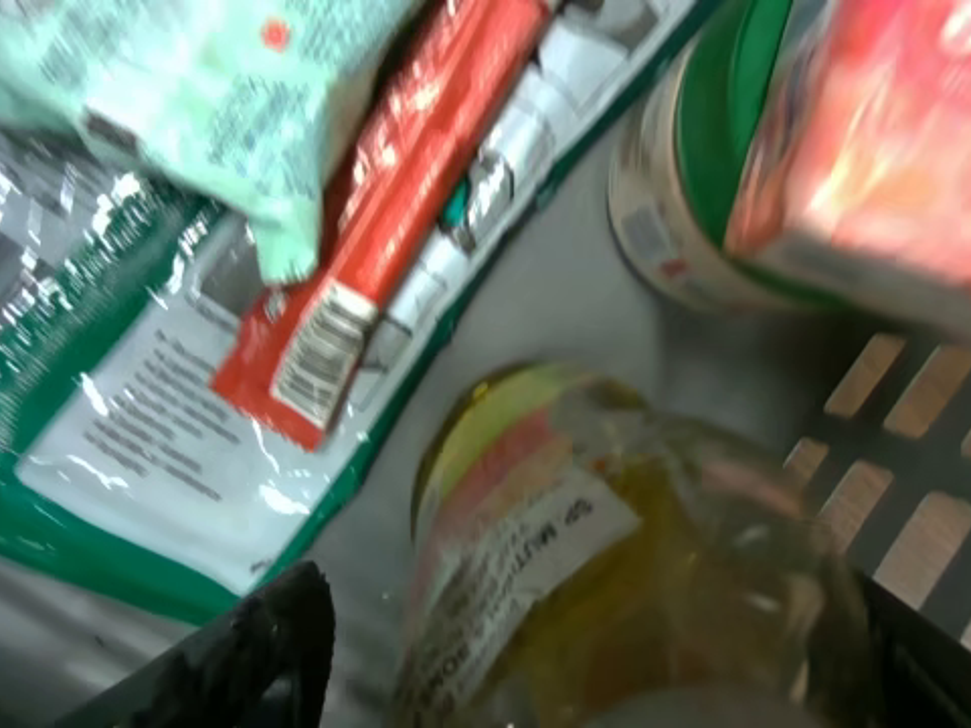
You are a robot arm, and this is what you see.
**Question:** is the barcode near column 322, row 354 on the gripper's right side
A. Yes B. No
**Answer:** B

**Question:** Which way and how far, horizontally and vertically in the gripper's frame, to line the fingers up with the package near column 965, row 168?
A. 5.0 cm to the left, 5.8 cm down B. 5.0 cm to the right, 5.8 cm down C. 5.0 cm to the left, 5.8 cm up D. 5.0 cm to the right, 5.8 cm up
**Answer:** D

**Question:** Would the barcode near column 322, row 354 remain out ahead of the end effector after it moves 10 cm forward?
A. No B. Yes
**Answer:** A

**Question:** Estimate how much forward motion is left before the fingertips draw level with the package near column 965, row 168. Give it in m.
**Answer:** 0.014 m

